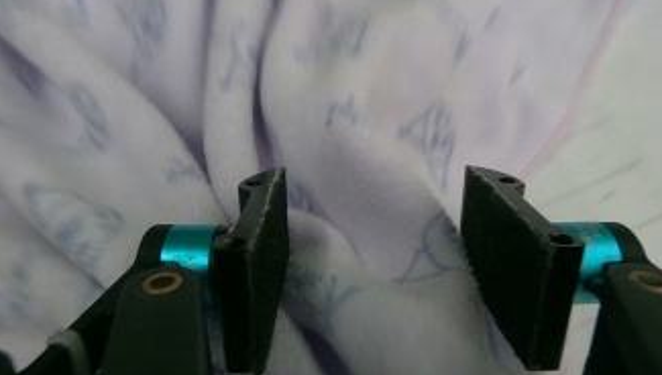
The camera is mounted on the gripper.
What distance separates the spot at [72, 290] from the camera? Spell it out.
fourteen centimetres
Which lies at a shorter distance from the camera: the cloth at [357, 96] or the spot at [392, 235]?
the spot at [392, 235]
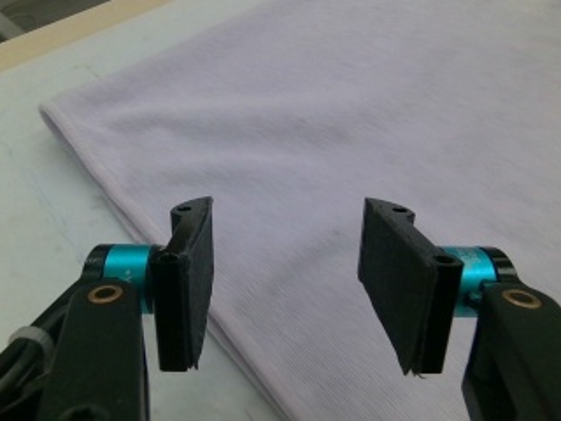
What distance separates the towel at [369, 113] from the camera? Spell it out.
twenty-three centimetres
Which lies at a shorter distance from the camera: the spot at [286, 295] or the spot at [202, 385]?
the spot at [202, 385]
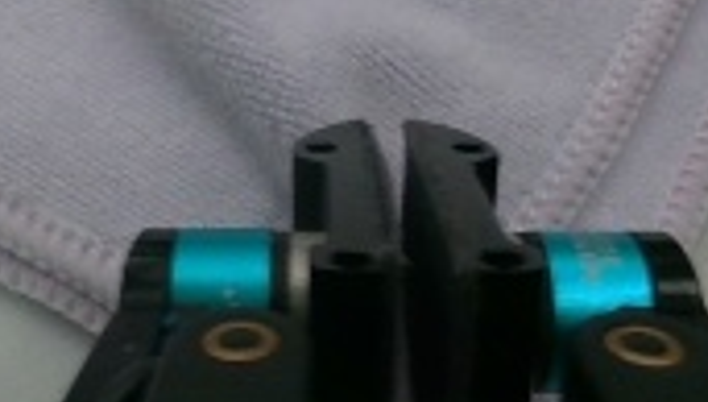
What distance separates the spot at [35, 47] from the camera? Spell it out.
thirteen centimetres
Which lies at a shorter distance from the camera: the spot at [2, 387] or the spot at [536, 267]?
the spot at [536, 267]
